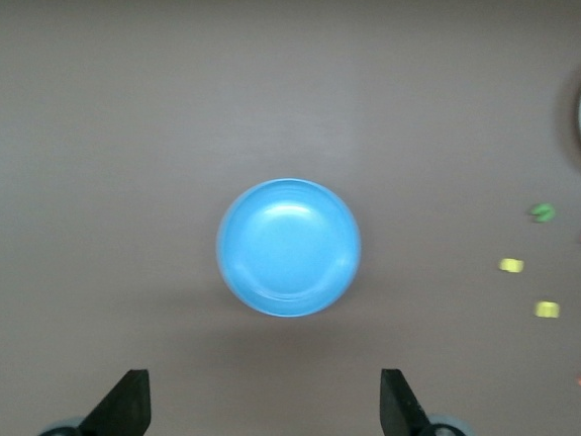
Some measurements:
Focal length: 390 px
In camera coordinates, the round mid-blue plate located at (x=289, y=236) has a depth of 57.3 centimeters.
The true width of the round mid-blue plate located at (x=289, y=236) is 20.2 centimeters.
